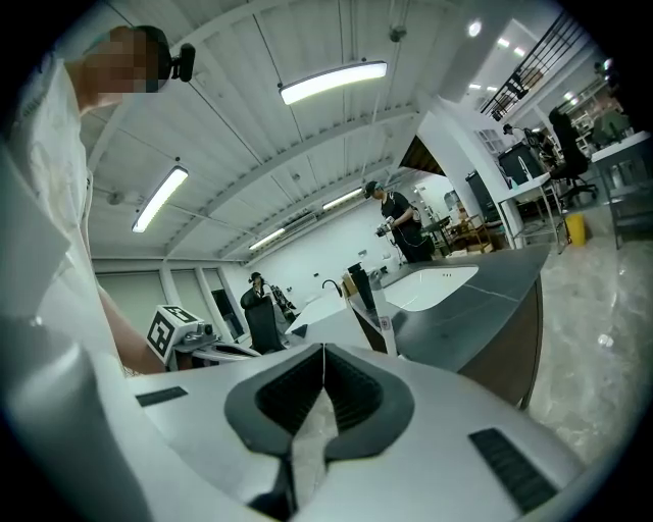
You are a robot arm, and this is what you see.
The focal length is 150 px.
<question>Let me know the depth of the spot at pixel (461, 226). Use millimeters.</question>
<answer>Approximately 2362 mm.</answer>
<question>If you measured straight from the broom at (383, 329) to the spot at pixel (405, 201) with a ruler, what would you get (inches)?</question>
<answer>Approximately 76.0 in.</answer>
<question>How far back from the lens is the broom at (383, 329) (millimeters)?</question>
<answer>Approximately 271 mm.</answer>
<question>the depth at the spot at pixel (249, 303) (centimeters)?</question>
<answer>Approximately 134.2 cm.</answer>
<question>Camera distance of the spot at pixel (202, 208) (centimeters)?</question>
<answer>Approximately 213.1 cm.</answer>
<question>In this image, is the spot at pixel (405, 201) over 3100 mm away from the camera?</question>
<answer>No.</answer>
